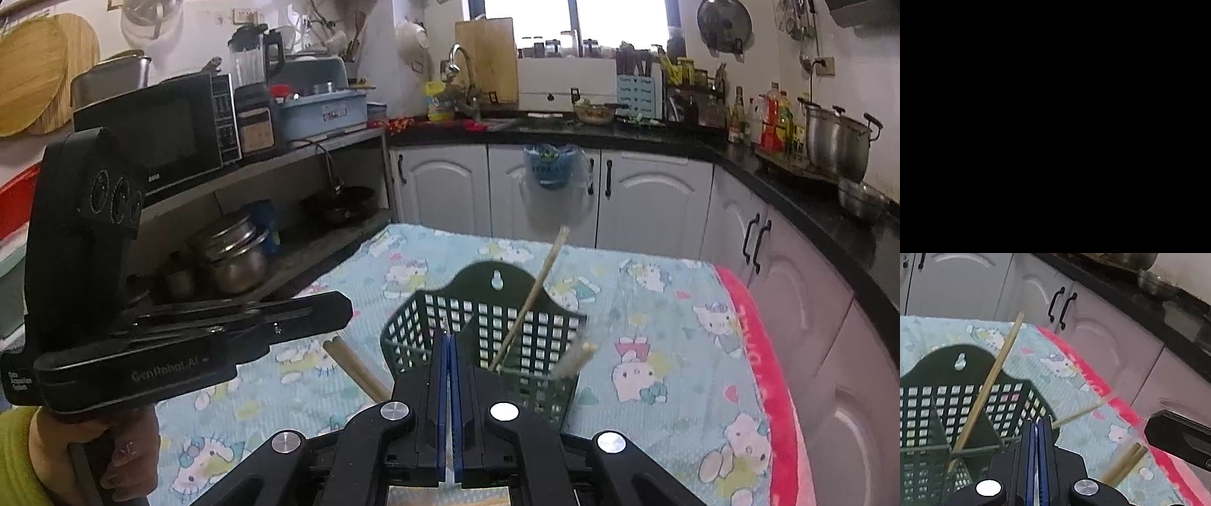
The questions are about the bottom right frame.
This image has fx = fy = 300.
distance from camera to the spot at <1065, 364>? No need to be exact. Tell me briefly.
26 inches or so.
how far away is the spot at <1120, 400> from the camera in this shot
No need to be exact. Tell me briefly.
Roughly 24 inches.
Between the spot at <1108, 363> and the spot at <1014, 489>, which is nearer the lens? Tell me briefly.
The spot at <1014, 489> is closer to the camera.
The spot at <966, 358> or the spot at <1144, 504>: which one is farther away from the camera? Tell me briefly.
Looks like the spot at <1144, 504>.
